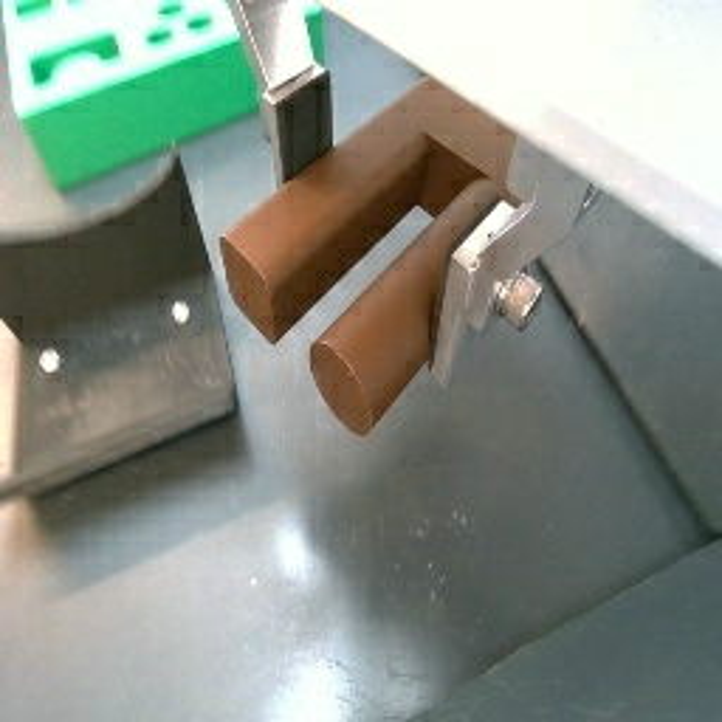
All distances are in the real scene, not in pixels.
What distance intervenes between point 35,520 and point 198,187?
20.0 centimetres

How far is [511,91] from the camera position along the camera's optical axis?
2.70 inches

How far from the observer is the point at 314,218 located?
14.2cm

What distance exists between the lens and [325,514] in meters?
0.224

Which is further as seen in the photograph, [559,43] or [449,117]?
[449,117]

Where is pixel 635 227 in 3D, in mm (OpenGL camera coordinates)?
(161, 57, -248)

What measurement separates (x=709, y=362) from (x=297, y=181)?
0.213 m

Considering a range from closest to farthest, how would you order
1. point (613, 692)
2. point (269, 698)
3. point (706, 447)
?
point (613, 692), point (269, 698), point (706, 447)

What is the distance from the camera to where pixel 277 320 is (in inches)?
5.48

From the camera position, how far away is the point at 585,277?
26.6cm

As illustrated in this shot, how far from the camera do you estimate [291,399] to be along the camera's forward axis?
0.832ft

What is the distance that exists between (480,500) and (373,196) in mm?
135

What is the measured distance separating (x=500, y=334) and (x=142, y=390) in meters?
0.213

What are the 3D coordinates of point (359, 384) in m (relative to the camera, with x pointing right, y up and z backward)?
(0.002, -0.005, -0.117)

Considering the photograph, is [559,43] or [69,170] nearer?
[559,43]

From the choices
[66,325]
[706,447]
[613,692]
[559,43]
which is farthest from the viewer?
[66,325]

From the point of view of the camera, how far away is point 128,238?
25.1 cm

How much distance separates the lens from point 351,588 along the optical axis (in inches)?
8.23

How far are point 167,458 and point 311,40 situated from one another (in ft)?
0.912

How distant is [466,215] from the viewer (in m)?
0.145

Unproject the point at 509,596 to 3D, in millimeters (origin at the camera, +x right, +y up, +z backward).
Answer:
(74, -83, -206)

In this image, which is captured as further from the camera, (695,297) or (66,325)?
(66,325)

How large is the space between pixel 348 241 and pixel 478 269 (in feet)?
0.181
